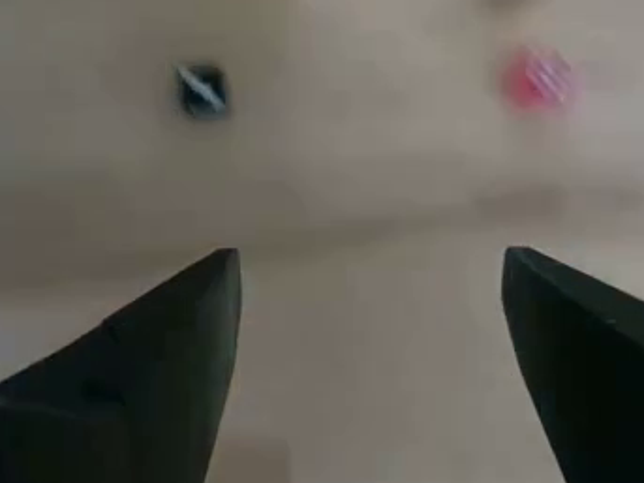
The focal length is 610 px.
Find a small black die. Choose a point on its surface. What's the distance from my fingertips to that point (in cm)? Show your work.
Where the fingertips would meet: pixel (377, 270), depth ~ 11.0 cm
Small black die: pixel (199, 76), depth ~ 19.3 cm
Ahead = object depth - fingertip depth = 19.3 - 11.0 = 8.3 cm
Right of the fingertips ~ -4.8 cm
Down from the fingertips ~ -4.7 cm
Straight-line distance = sqrt(ahead**2 + right**2 + down**2) = sqrt(8.3**2 + (-4.8)**2 + (-4.7)**2) = 10.7 cm
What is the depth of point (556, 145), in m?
0.197
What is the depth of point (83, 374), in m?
0.062
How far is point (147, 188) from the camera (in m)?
0.190
